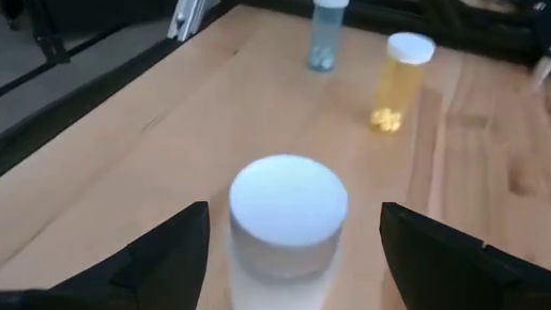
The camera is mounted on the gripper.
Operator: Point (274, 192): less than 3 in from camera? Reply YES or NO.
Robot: NO
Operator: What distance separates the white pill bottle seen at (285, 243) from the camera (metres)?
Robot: ~0.090 m
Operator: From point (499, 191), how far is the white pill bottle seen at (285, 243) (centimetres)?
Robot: ~17.4 cm
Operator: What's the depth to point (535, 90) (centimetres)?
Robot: ~29.3 cm
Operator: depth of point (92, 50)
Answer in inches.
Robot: ~69.3 in
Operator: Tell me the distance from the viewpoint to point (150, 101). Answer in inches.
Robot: ~9.9 in
